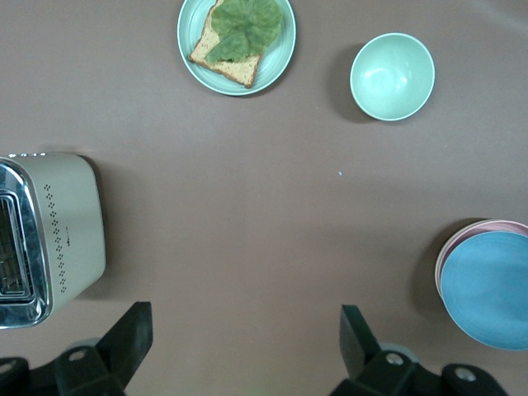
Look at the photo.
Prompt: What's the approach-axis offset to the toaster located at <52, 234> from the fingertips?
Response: It's 0.296 m.

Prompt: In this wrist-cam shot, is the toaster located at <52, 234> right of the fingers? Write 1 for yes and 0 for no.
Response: 0

